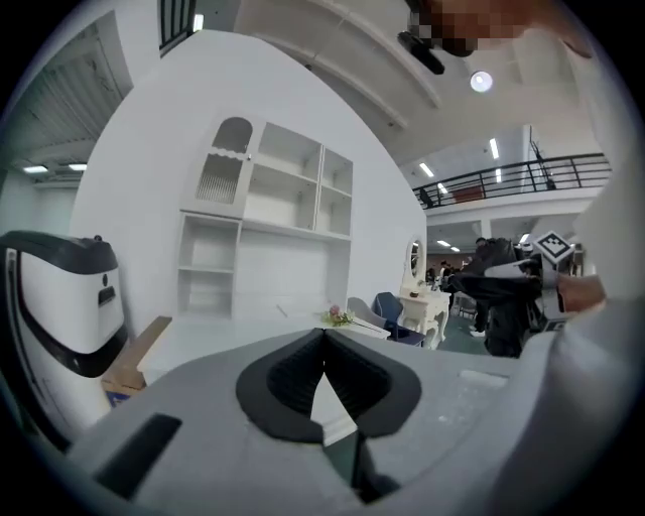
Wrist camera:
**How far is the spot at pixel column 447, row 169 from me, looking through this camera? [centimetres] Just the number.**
396.0

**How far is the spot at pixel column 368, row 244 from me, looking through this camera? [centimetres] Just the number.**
148.1

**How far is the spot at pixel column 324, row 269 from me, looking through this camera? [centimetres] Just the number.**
121.6

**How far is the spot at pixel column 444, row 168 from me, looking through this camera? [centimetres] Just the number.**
401.3

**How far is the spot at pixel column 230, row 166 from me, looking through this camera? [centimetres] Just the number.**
62.9

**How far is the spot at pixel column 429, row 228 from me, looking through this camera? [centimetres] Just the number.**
434.6

